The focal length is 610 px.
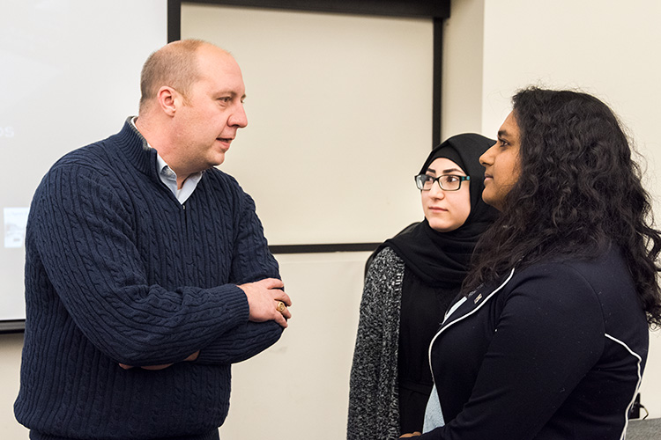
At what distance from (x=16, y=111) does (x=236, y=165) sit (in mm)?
920

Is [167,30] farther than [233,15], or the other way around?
[233,15]

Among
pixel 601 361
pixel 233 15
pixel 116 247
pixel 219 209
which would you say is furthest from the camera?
pixel 233 15

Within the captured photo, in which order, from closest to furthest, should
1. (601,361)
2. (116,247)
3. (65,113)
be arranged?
1. (601,361)
2. (116,247)
3. (65,113)

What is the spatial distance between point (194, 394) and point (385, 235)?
175cm

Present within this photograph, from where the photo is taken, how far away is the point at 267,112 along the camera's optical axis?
281cm

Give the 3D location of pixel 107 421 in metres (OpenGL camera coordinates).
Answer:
(-0.49, -0.44, -1.34)

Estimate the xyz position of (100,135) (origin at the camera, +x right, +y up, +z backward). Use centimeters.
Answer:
(-86, 31, -229)

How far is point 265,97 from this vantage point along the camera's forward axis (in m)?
2.80

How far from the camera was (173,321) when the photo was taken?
50.7 inches

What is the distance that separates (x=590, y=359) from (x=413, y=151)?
2.08m

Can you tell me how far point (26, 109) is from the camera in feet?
7.25

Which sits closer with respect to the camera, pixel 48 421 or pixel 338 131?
pixel 48 421

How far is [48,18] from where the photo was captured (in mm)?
2217

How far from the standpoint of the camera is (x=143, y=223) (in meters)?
1.39

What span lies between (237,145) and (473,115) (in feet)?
3.63

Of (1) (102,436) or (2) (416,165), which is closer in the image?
(1) (102,436)

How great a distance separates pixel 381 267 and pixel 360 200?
3.29 feet

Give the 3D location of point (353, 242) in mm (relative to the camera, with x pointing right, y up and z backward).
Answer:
(113, -108, -2949)

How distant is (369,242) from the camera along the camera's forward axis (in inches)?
117

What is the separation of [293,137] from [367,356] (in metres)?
1.26

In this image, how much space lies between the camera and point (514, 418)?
1.08 metres

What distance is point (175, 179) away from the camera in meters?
1.49
